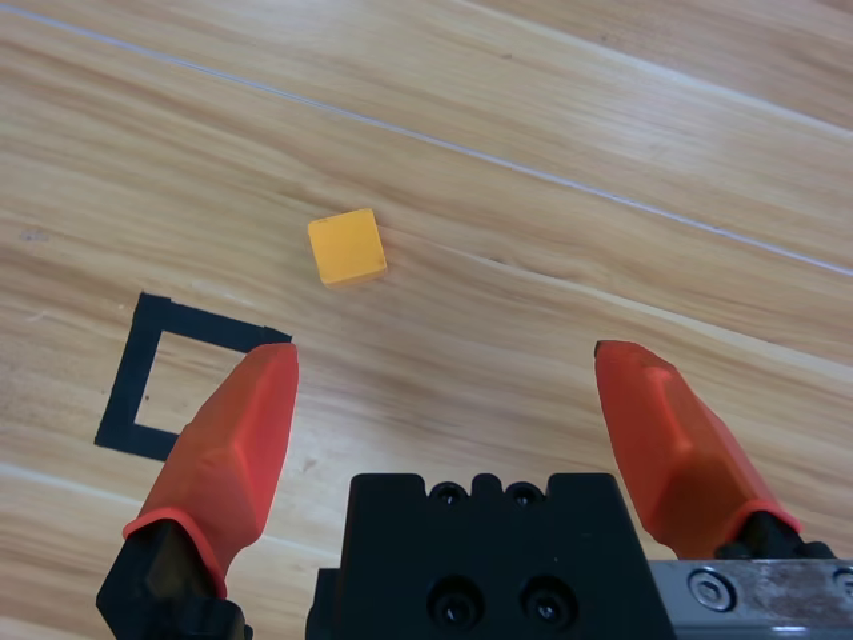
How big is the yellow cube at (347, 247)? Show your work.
True span: about 4.2 cm
Endpoints: (339, 214), (356, 283)
Span in pixels = sqrt((356 - 339)^2 + (283 - 214)^2) = 71 px
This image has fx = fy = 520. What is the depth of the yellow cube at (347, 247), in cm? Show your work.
Distance = focal length * true span / span in pixels = 520 * 4.2 / 71 = 30.8 cm
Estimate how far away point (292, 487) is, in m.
0.343
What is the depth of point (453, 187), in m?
0.355
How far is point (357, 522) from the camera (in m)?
0.075
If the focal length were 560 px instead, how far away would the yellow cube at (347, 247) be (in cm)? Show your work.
Distance = focal length * true span / span in pixels = 560 * 4.2 / 71 = 33.1 cm
